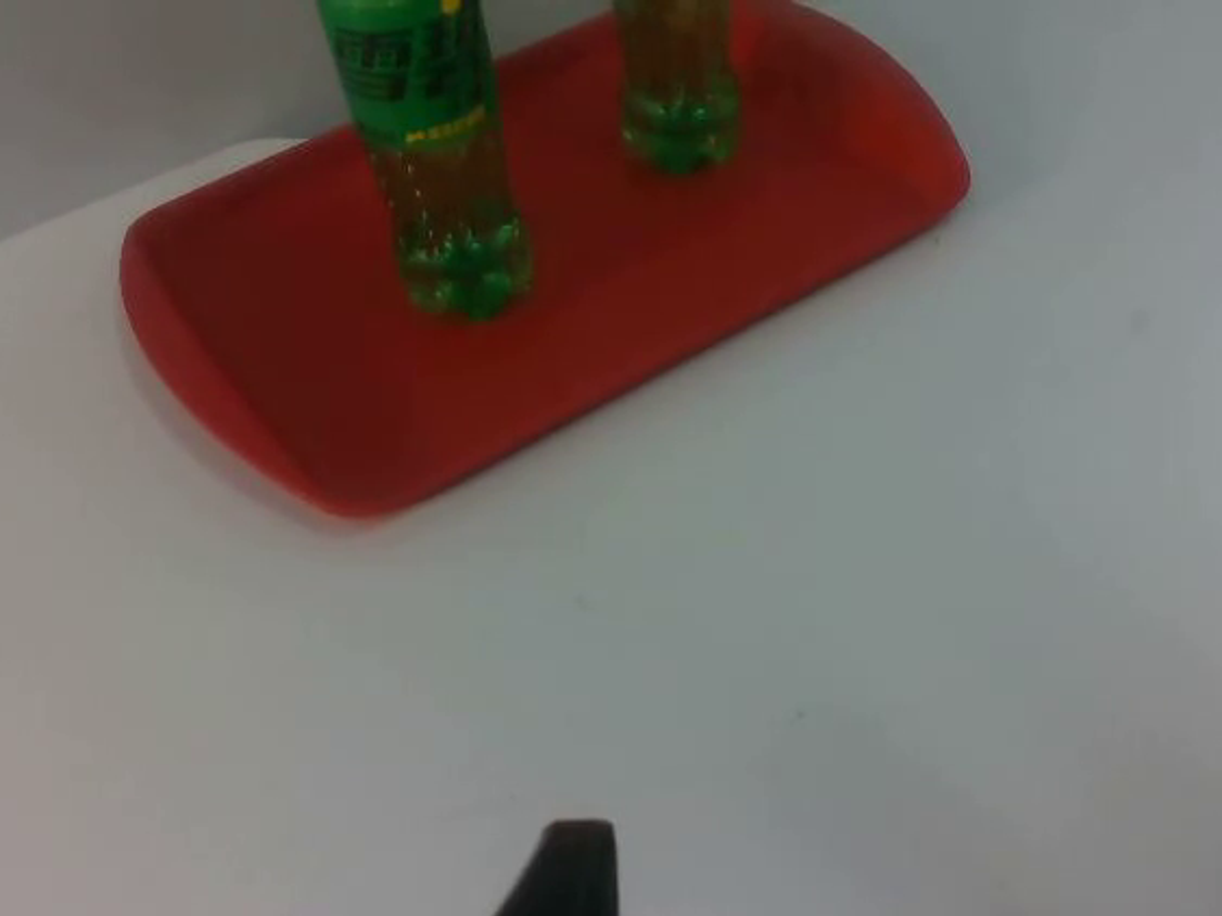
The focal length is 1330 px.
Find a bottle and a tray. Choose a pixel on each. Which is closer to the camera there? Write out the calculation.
Bottle: pixel (413, 59), depth ≈ 50.6 cm
Tray: pixel (268, 309), depth ≈ 63.0 cm
Depths: 50.6 < 63.0
Answer: bottle
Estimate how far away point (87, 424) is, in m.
0.596
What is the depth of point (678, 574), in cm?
51.0
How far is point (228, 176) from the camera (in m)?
0.684
